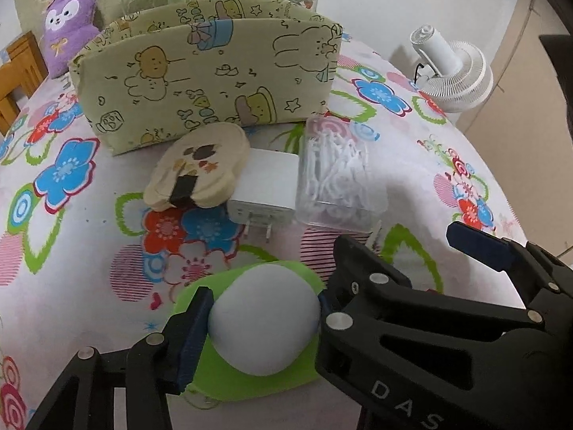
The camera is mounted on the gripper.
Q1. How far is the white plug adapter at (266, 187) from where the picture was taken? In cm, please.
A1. 14.2

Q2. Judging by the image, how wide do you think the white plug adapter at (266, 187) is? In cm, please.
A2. 3.5

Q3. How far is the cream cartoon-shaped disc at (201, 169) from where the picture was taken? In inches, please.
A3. 5.7

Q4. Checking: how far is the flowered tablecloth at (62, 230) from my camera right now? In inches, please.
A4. 5.8

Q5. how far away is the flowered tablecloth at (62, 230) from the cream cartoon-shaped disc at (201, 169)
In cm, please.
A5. 12.9

